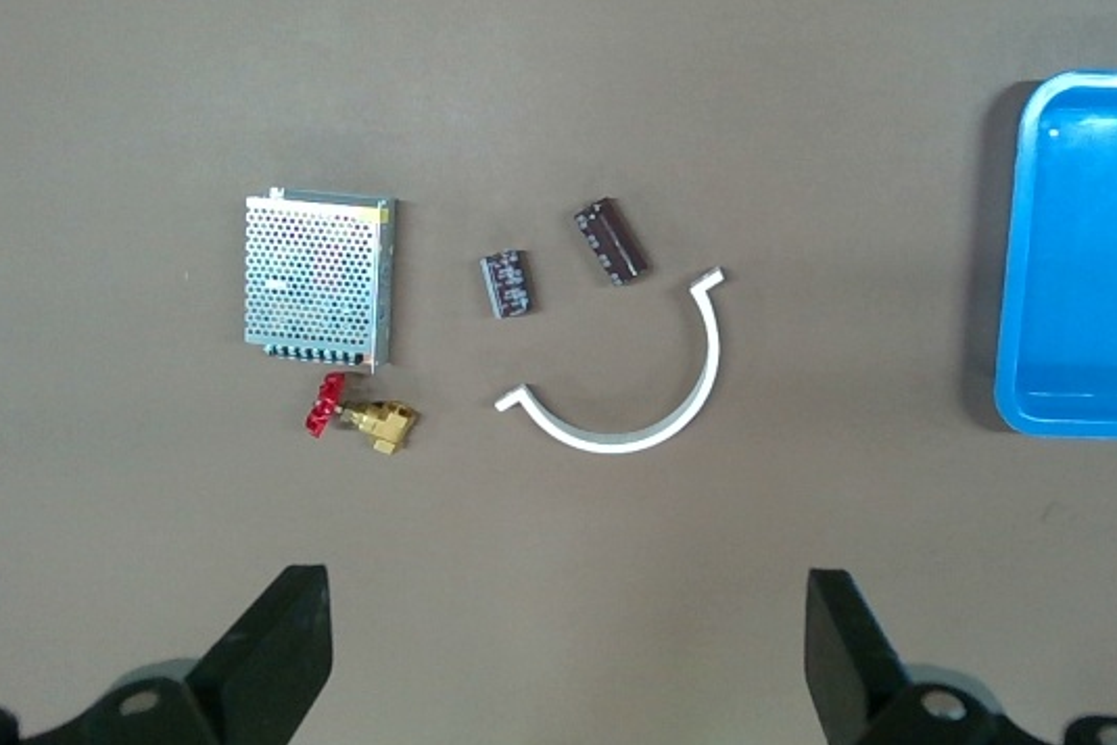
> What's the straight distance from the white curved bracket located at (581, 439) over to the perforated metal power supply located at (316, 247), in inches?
Around 9.6in, point to point.
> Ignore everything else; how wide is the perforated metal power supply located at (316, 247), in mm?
Maybe 105mm.
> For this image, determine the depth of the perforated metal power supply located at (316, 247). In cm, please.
58.9cm from the camera.
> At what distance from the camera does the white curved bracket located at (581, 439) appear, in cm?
Roughly 62.2cm from the viewpoint.
